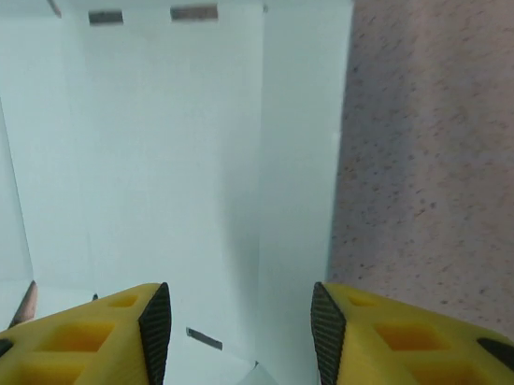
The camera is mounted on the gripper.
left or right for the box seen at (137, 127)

Left

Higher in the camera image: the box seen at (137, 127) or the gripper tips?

The box seen at (137, 127)

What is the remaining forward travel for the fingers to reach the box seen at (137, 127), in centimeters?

~8.8cm

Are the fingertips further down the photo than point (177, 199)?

Yes

